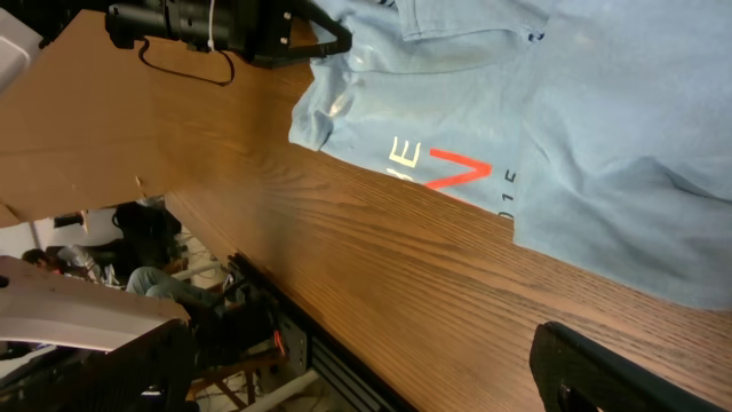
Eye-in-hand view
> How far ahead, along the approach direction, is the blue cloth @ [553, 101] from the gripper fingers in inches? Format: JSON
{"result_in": 6.3}
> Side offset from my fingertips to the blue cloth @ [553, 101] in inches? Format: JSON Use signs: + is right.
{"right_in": 4.5}
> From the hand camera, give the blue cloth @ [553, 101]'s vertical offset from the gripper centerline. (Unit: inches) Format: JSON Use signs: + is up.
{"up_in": 1.4}
